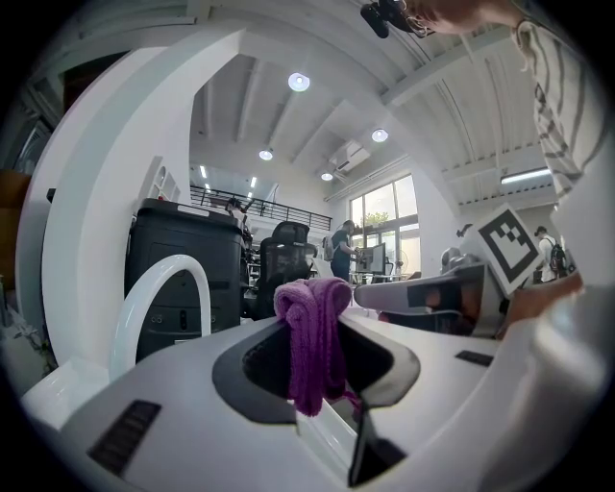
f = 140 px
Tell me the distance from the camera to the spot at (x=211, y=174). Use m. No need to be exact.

4.9 m

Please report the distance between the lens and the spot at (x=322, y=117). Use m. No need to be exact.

4.1 m

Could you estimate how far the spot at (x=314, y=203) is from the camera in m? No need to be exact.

7.0 m

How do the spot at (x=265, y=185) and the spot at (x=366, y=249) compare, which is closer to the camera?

the spot at (x=366, y=249)

